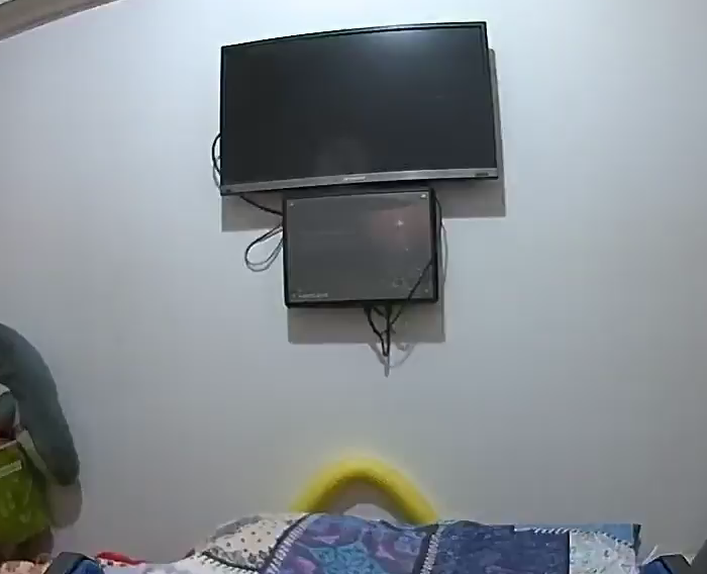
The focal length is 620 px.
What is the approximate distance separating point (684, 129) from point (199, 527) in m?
1.79

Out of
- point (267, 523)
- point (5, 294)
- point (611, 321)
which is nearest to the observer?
point (267, 523)

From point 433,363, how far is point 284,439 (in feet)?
1.50

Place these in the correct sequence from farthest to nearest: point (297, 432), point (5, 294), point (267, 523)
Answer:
point (5, 294) > point (297, 432) > point (267, 523)

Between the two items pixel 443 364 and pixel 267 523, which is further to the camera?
pixel 443 364

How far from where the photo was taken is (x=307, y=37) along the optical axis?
1.62m

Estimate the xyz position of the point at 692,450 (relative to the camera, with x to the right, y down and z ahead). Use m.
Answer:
(0.930, 0.417, 1.490)

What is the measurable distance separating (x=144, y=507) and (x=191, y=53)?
136.8 cm

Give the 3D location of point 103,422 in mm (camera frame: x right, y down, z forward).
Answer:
(-757, 388, 1747)

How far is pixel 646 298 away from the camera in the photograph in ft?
5.01

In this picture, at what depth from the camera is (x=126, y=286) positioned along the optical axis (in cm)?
175.2

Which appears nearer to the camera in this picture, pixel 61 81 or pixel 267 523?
pixel 267 523

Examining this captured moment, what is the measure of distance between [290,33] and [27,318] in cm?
117.7

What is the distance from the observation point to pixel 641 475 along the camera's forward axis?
151.0 centimetres

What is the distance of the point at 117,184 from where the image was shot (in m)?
1.77

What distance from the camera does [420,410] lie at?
161.3cm

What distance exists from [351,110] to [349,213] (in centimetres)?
27.6

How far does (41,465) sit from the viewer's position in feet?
5.42

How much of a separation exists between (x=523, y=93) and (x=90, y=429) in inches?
62.20

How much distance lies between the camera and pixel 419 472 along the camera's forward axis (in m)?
1.61

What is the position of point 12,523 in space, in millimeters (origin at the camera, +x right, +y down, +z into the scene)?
(-998, 644, 1520)

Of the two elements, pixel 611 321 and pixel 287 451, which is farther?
pixel 287 451

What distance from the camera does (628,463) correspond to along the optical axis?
4.981 ft
